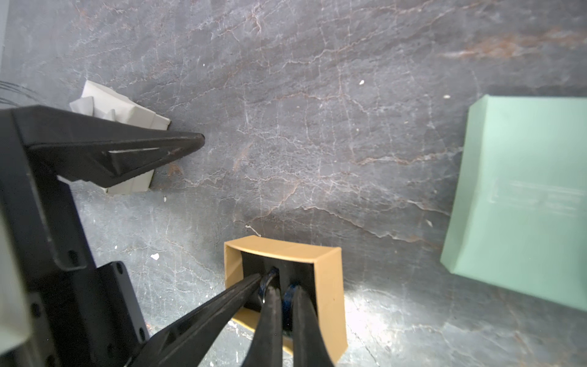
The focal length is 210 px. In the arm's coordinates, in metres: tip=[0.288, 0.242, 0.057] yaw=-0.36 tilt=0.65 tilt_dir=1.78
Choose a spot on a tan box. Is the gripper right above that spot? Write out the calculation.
Tan box: at (325, 257)
Spot straight below the gripper: (316, 267)
Gap right in the image ≈ 0.016 m
Gap up in the image ≈ 0.018 m
Image right, in the arm's axes = (cos(yaw), sin(yaw)) = (cos(-0.36), sin(-0.36)) = (0.936, -0.352)
Image up, in the arm's axes = (-sin(yaw), cos(yaw)) = (0.352, 0.936)
Move = gap right × image right + gap up × image up = 0.016 × (0.936, -0.352) + 0.018 × (0.352, 0.936) = (0.021, 0.011) m
Target = tip + move = (0.288, 0.242) + (0.021, 0.011) = (0.309, 0.253) m
Length of the move = √(0.021² + 0.011²) = 0.024 m
Lined up (within 0.02 m)? 0.024 ≥ 0.02, so no
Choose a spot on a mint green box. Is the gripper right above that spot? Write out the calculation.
Mint green box: at (516, 240)
Spot straight below the gripper: (316, 267)
Gap right in the image ≈ 0.096 m
Gap up in the image ≈ 0.026 m
Image right, in the arm's axes = (cos(yaw), sin(yaw)) = (cos(-0.36), sin(-0.36)) = (0.936, -0.352)
Image up, in the arm's axes = (-sin(yaw), cos(yaw)) = (0.352, 0.936)
Move = gap right × image right + gap up × image up = 0.096 × (0.936, -0.352) + 0.026 × (0.352, 0.936) = (0.099, -0.009) m
Target = tip + move = (0.288, 0.242) + (0.099, -0.009) = (0.387, 0.233) m
Length of the move = √(0.099² + (-0.009)²) = 0.099 m
Lined up (within 0.02 m)? 0.099 ≥ 0.02, so no
